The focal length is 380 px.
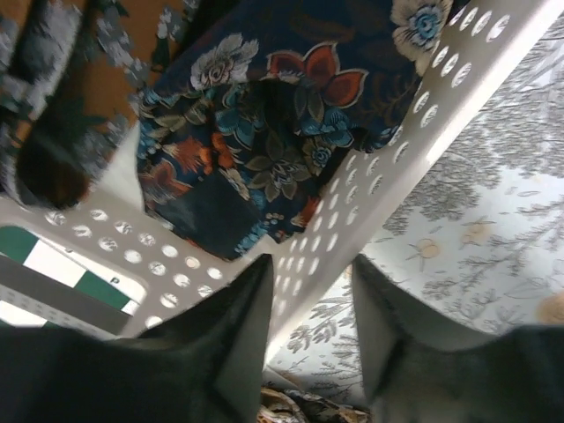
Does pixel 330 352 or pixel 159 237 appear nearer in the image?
pixel 159 237

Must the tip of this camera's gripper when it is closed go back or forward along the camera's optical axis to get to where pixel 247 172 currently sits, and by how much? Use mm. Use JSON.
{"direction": "forward", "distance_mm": 25}

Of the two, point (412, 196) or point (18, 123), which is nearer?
point (18, 123)

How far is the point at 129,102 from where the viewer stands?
6.96 inches

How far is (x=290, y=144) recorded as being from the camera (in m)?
0.172

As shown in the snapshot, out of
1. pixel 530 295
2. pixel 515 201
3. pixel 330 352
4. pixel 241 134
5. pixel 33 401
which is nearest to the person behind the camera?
pixel 33 401

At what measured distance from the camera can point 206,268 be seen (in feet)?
0.722

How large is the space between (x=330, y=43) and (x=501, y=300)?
0.206 meters

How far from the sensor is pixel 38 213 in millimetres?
206

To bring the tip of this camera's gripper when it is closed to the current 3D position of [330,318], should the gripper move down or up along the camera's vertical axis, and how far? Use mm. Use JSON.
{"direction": "down", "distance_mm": 56}

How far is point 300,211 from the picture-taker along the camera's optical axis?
0.177 m

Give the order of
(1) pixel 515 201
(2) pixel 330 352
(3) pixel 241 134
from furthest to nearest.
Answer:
(2) pixel 330 352, (1) pixel 515 201, (3) pixel 241 134

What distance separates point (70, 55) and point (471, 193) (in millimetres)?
205

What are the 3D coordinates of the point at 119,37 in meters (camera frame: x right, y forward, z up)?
(-0.067, 0.164, 0.072)

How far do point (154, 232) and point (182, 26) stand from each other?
0.114 meters

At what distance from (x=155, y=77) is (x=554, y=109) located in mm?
186

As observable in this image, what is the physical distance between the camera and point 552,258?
0.699ft

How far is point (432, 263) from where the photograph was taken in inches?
9.06

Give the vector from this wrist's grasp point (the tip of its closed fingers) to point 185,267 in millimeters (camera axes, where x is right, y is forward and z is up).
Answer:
(-65, 68, -11)

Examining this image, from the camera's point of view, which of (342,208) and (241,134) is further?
(241,134)

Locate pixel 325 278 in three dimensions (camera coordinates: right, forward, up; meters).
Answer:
(0.015, 0.127, -0.023)

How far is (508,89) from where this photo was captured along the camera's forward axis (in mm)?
173

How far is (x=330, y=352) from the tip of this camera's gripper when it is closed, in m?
0.166

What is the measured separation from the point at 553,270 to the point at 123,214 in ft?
0.845

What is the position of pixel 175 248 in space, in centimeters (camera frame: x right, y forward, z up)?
(-6.0, 22.1, -2.1)

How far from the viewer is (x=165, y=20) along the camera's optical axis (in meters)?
0.155

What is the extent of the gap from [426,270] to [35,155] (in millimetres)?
222
